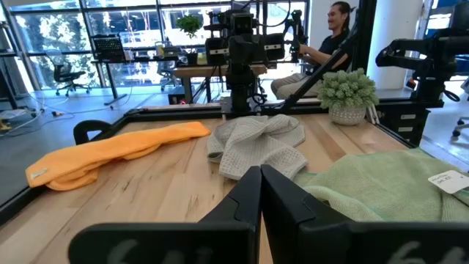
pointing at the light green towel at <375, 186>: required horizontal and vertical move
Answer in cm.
21.9 cm right, then 15.9 cm down.

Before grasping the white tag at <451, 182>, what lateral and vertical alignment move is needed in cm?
30.5 cm right, then 12.8 cm down.

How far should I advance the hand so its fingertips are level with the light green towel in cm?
~24.2 cm.

